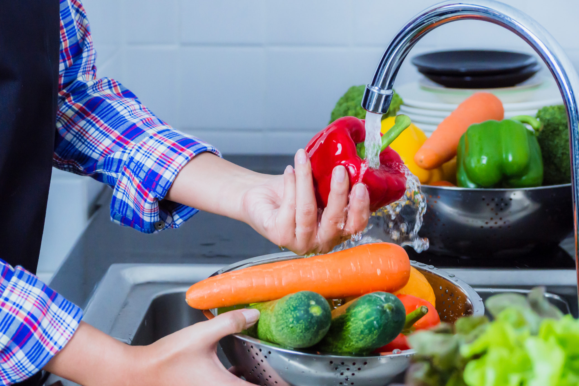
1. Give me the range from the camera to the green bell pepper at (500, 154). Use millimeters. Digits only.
974
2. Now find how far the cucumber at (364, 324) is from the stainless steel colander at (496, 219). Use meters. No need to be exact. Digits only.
0.31
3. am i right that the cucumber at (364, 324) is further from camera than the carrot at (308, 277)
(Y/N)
N.
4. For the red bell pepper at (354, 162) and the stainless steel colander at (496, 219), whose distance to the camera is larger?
stainless steel colander
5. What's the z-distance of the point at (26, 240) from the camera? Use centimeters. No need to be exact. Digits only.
81
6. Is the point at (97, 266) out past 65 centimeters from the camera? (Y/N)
Y.
